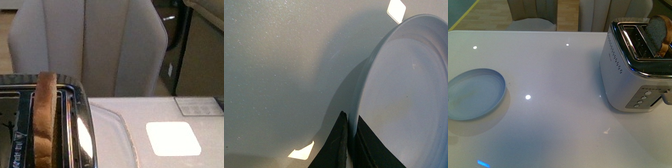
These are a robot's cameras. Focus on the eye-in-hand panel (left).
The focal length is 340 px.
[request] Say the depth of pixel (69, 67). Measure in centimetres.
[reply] 115 centimetres.
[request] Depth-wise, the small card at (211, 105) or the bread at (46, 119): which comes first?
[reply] The bread.
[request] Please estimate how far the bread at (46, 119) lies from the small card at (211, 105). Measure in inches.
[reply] 21 inches.
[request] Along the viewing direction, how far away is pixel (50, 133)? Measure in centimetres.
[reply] 32 centimetres.
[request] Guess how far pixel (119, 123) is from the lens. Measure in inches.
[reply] 28 inches.
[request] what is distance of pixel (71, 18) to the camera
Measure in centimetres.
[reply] 109 centimetres.
